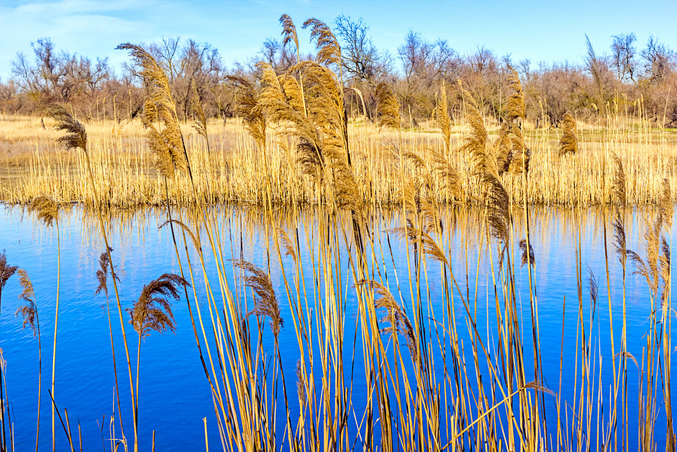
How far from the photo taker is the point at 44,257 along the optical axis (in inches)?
291

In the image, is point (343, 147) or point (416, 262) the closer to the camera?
point (343, 147)

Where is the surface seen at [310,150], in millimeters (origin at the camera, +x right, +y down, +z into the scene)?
(-103, -274, 1961)

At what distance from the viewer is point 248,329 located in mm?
2342

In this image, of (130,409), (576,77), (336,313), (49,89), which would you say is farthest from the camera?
(49,89)

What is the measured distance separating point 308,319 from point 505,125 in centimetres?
128

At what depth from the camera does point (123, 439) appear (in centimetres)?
226

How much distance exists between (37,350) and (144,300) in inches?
139

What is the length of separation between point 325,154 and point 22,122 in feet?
95.8

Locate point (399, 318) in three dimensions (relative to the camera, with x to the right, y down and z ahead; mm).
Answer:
(219, 335, 1949)

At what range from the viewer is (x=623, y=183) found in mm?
2561

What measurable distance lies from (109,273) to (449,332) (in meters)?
5.42

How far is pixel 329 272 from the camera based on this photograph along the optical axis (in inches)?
87.4

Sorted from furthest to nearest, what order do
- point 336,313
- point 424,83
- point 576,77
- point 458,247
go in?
point 424,83
point 576,77
point 458,247
point 336,313

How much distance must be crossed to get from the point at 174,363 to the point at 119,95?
13568mm

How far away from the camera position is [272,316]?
2066 millimetres

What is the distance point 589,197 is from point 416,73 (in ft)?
64.3

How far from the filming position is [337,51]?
2.22m

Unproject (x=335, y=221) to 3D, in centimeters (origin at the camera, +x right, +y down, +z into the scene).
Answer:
(-1, -2, 209)

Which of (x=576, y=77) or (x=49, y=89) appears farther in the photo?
(x=49, y=89)

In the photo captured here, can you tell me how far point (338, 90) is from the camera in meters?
1.96

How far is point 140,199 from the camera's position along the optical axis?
11.4 metres

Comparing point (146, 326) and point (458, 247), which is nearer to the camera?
point (146, 326)
